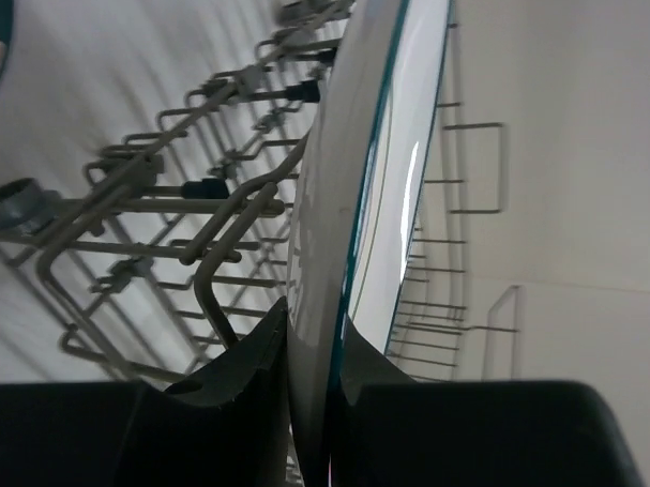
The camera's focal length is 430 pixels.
Query: From this vantage point, how far off is the point at (622, 323)? Report lengths in inches. Answer in a sentence.
Result: I'd estimate 32.0 inches.
Query: What depth does the camera see the point at (527, 252) at? Report lengths in inches. Tell me briefly.
Result: Close to 34.4 inches.
Query: Find the depth of the point at (179, 30). Report lengths in inches. Tell me briefly.
Result: 11.9 inches.
Query: Looking at this photo, is the point at (72, 293) or the point at (361, 57) farther from where the picture was taken? Answer in a sentence.
Result: The point at (72, 293) is further.
Query: Measure how far the point at (267, 336) and the point at (153, 136) are from each other. Report lengths in inches. Tell me briefly.
Result: About 9.0 inches, straight-line.
